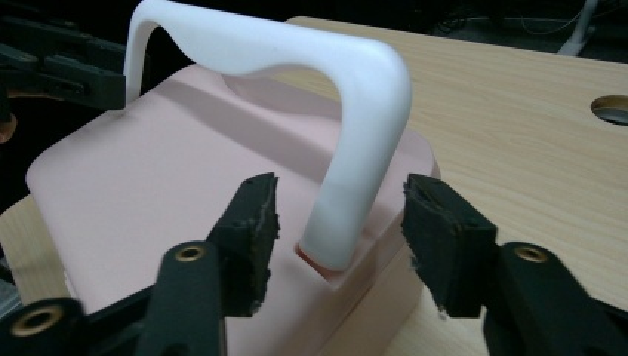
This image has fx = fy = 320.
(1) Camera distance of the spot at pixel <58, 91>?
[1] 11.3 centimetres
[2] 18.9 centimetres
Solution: 2
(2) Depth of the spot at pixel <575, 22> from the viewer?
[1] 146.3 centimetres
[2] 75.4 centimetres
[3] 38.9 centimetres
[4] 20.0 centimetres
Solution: 1
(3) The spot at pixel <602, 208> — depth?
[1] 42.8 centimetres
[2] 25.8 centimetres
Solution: 2
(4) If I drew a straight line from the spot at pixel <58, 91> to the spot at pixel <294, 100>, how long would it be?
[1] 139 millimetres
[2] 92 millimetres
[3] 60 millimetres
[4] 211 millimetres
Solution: 1
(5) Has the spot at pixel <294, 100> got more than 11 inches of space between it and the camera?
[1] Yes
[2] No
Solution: 2
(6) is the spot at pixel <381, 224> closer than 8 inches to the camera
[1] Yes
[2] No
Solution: 1
